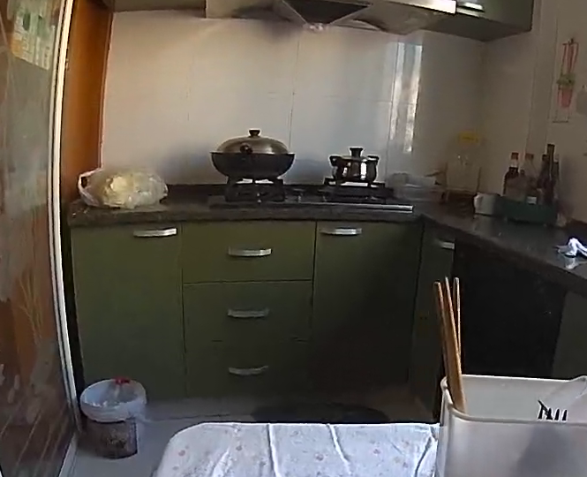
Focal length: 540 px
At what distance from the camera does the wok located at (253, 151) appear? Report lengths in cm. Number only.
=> 201.9
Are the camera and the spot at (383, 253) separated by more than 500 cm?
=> No.
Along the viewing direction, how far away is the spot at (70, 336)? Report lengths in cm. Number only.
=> 187.6
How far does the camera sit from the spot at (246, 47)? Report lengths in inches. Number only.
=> 91.3
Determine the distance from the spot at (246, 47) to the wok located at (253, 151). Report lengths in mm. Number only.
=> 612
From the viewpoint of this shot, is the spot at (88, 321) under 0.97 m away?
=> No.
